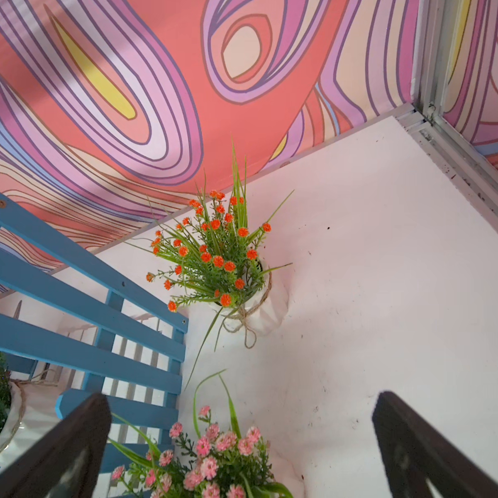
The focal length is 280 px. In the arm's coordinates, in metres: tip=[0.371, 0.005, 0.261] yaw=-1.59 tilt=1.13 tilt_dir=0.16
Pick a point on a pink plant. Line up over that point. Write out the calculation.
Pink plant: pixel (209, 467)
Where the gripper would land: (333, 446)
Gap right in the image ≈ -0.062 m
Gap up in the image ≈ -0.016 m
Image right, in the arm's axes = (cos(yaw), sin(yaw)) = (cos(-1.59), sin(-1.59)) = (-0.019, -1.000)
Image up, in the arm's axes = (-sin(yaw), cos(yaw)) = (1.000, -0.019)
Move = gap right × image right + gap up × image up = -0.062 × (-0.019, -1.000) + (-0.016) × (1.000, -0.019) = (-0.015, 0.062) m
New position = tip + move = (0.371, 0.005) + (-0.015, 0.062) = (0.356, 0.067) m
Distance to move = √((-0.015)² + 0.062²) = 0.064 m
Lined up before the move (within 0.02 m)? 0.064 ≥ 0.02, so no
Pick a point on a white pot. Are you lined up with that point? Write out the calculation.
White pot: pixel (32, 419)
Where the gripper would land: (333, 446)
Gap right in the image ≈ -0.365 m
Gap up in the image ≈ 0.029 m
Image right, in the arm's axes = (cos(yaw), sin(yaw)) = (cos(-1.59), sin(-1.59)) = (-0.019, -1.000)
Image up, in the arm's axes = (-sin(yaw), cos(yaw)) = (1.000, -0.019)
Move = gap right × image right + gap up × image up = -0.365 × (-0.019, -1.000) + 0.029 × (1.000, -0.019) = (0.036, 0.364) m
New position = tip + move = (0.371, 0.005) + (0.036, 0.364) = (0.407, 0.369) m
Distance to move = √(0.036² + 0.364²) = 0.366 m
Lined up (within 0.02 m)? 0.366 ≥ 0.02, so no
